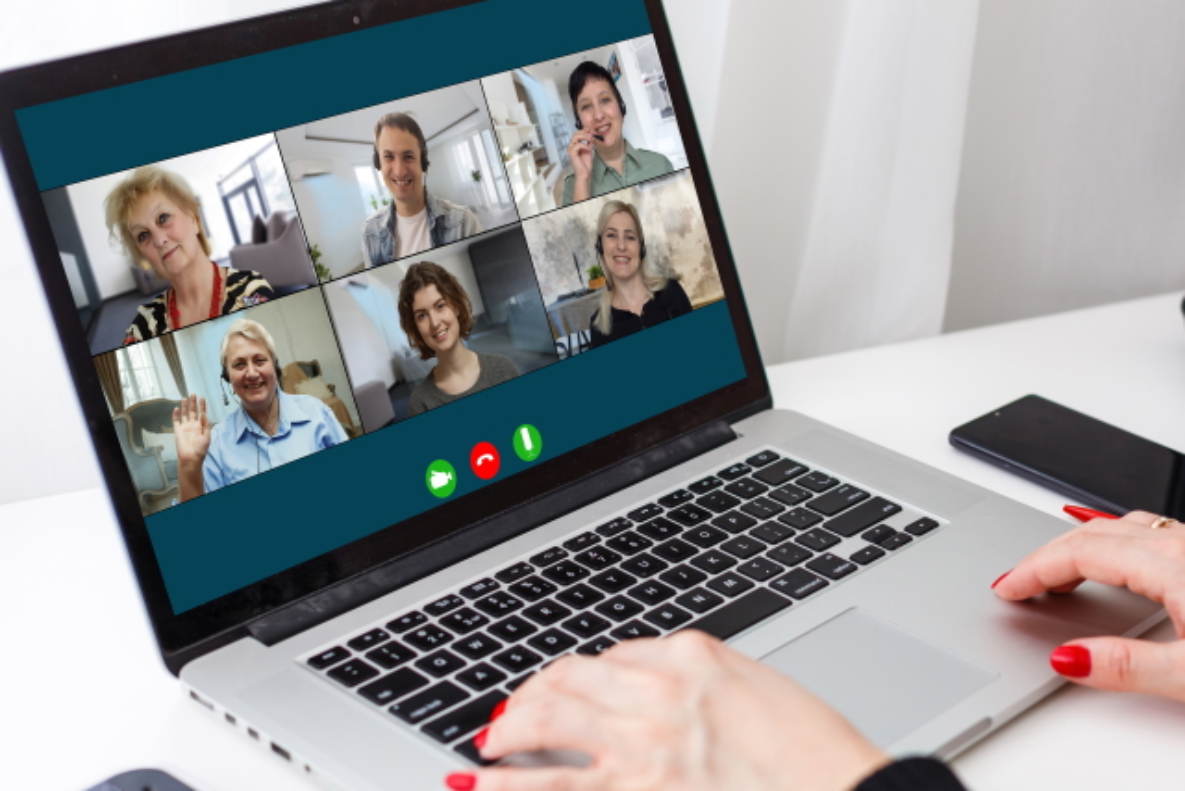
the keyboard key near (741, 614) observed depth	66.0 cm.
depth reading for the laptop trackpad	62.9 cm.
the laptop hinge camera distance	72.4 cm.
